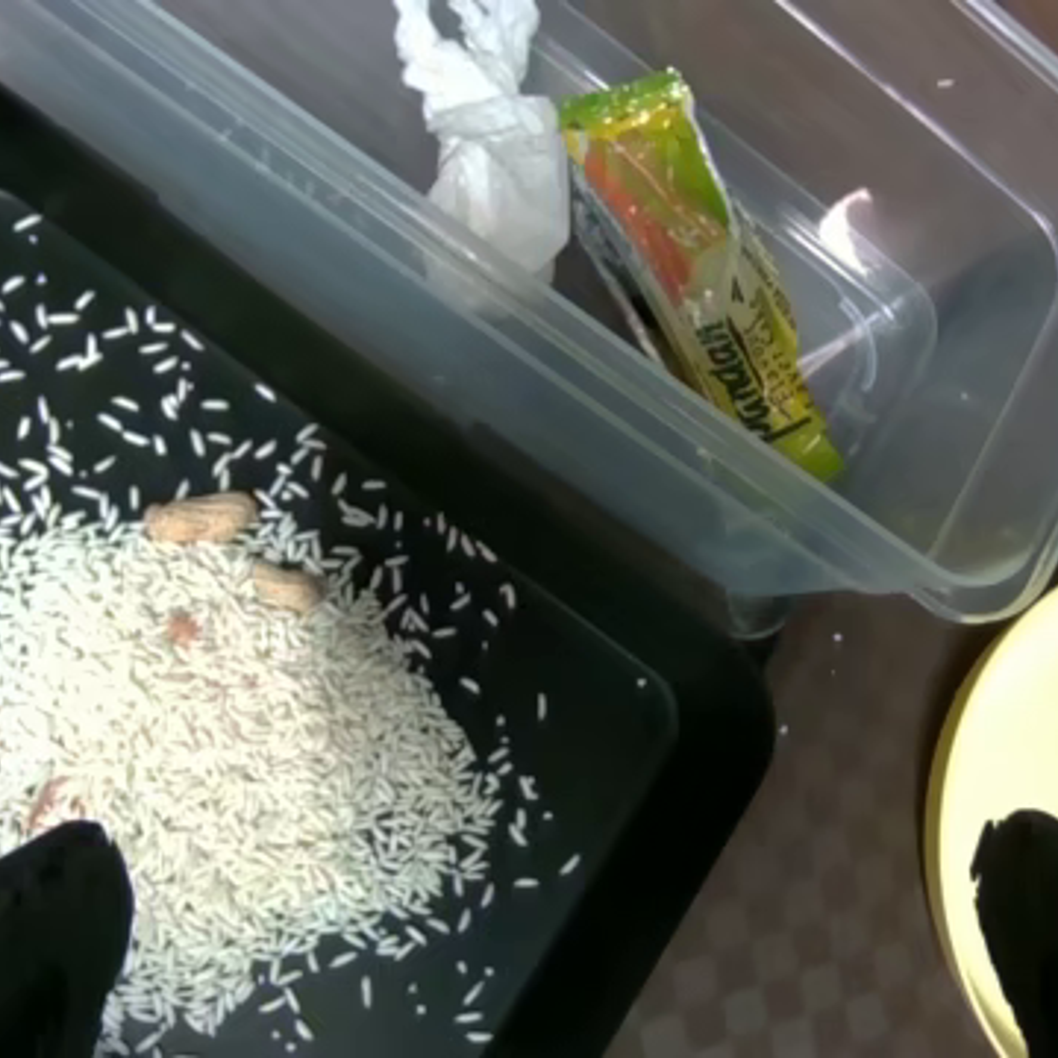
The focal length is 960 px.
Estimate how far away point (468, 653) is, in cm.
26.5
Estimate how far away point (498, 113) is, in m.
0.252
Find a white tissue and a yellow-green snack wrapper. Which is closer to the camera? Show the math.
White tissue: at (501, 186), depth ≈ 25.1 cm
Yellow-green snack wrapper: at (677, 251), depth ≈ 27.7 cm
Comparison: 25.1 < 27.7
Closer to the camera: white tissue
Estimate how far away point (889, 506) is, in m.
0.254
